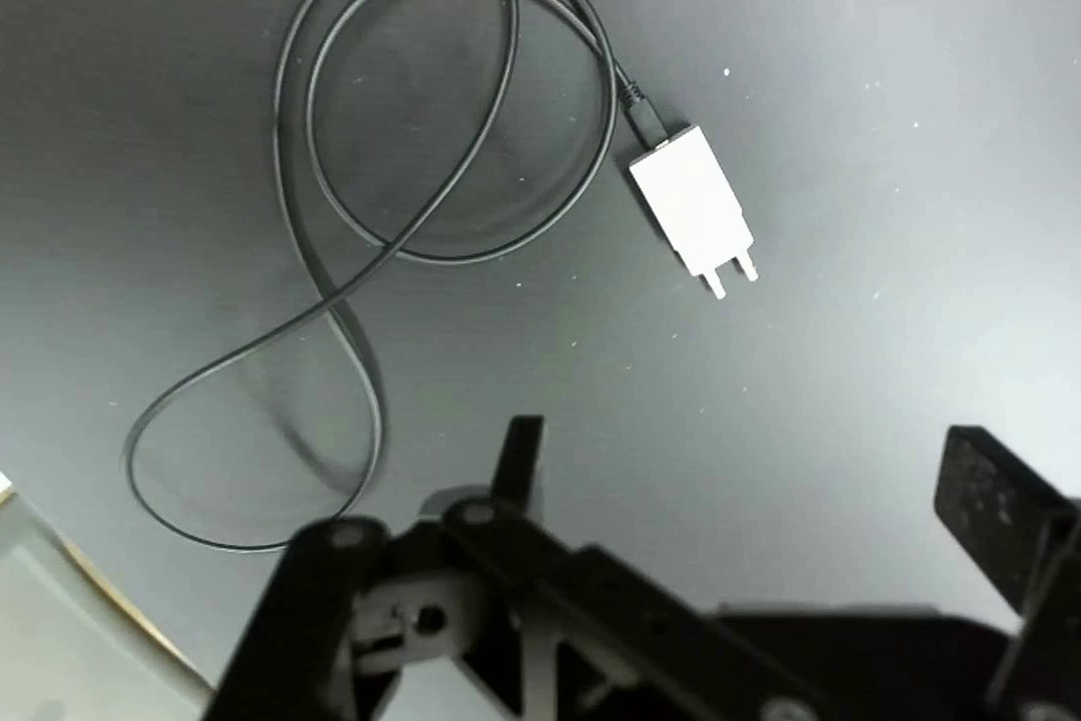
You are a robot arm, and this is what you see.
> How wide is the small white boxy adapter near 679,176 where the fingers would close on it? A rough figure will do. Don't use digits.
Thirty-nine millimetres.
> What's the depth to the small white boxy adapter near 679,176? A rough figure will do. Don't use digits.
Three hundred sixty millimetres.
